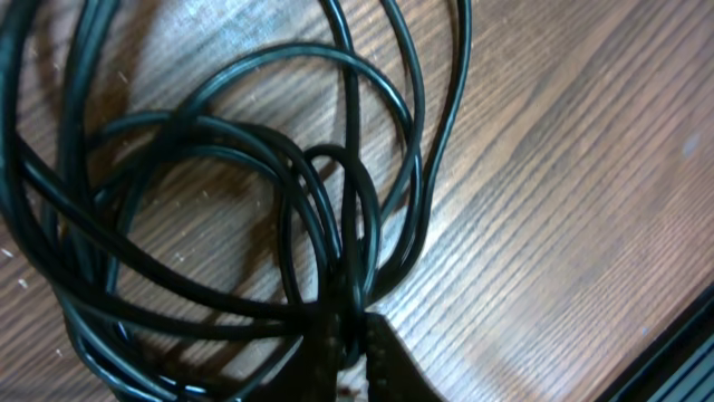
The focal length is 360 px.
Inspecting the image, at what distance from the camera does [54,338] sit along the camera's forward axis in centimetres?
12.2

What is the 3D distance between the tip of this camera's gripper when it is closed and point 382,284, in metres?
0.05

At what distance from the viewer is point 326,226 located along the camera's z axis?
0.12 m

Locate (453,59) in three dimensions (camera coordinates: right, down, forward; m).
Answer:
(0.037, -0.056, 0.142)

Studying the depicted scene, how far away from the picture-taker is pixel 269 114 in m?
0.12

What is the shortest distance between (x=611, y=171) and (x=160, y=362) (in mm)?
226

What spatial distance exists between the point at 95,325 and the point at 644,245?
0.27 m

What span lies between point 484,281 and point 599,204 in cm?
7.6

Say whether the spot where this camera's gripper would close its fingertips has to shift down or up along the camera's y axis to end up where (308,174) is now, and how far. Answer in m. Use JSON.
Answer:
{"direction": "up", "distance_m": 0.042}

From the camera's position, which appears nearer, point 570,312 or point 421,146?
point 421,146

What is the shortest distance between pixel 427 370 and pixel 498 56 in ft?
0.49

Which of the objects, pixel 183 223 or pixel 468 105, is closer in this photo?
pixel 183 223

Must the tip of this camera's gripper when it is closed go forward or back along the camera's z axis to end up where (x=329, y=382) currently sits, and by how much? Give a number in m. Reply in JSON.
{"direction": "back", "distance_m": 0.029}

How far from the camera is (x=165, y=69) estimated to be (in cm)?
11.2

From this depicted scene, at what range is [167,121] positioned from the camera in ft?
0.37

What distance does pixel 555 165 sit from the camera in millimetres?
173

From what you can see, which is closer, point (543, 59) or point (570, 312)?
point (543, 59)

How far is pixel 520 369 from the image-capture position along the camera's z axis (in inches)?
8.03

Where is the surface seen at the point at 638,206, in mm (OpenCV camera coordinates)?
(157, 2, 200)

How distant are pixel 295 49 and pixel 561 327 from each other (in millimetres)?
204

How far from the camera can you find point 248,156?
0.12 metres

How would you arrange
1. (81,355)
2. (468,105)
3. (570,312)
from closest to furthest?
1. (81,355)
2. (468,105)
3. (570,312)

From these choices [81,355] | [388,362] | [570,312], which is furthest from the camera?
[570,312]

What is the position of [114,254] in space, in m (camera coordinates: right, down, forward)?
(-0.062, 0.013, 0.091)

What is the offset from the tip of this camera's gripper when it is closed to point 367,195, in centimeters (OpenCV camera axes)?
(0.4, -3.5, 1.9)

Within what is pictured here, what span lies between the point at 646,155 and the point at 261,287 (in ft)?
0.68

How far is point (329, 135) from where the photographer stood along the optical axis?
134 millimetres
